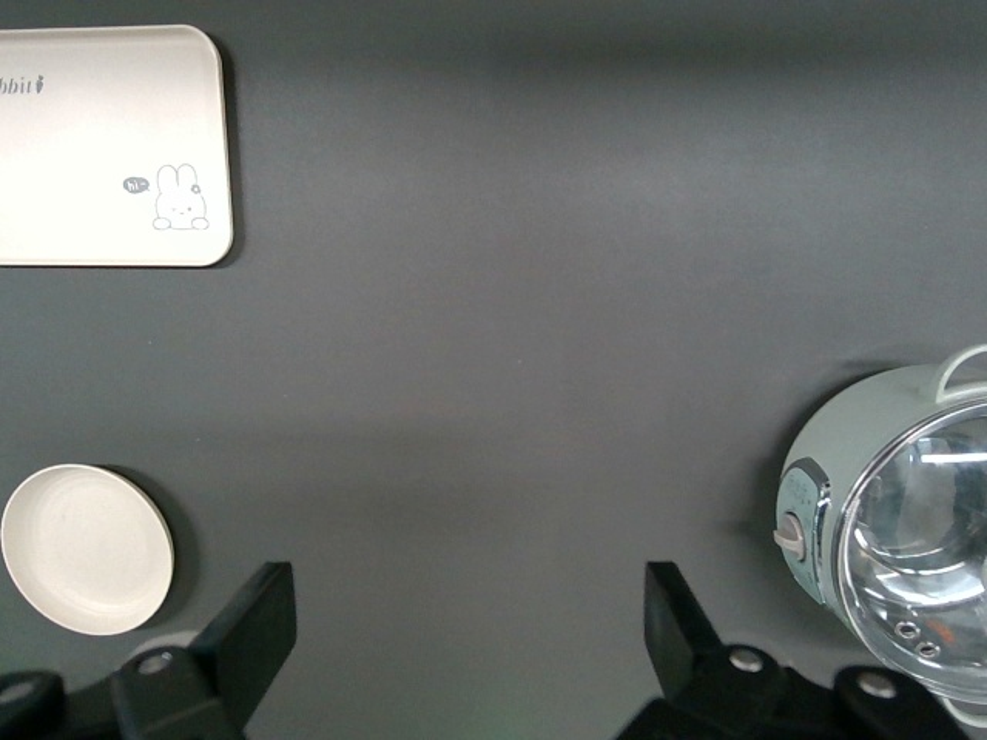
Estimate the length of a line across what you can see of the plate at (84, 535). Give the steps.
True size ≈ 20.2 cm
Edges: (22, 483), (152, 613)
Size in pixels = √((152 − 22)² + (613 − 483)²) = 184 px
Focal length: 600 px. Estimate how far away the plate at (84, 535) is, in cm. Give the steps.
Distance from the camera = focal length × true size ÷ size in pixels = 600 × 20.2 ÷ 184 = 65.9 cm
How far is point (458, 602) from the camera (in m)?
0.630
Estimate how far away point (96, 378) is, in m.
0.632
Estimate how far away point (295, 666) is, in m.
0.666
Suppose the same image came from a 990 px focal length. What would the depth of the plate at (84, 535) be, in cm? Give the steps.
Distance from the camera = focal length × true size ÷ size in pixels = 990 × 20.2 ÷ 184 = 108.7 cm
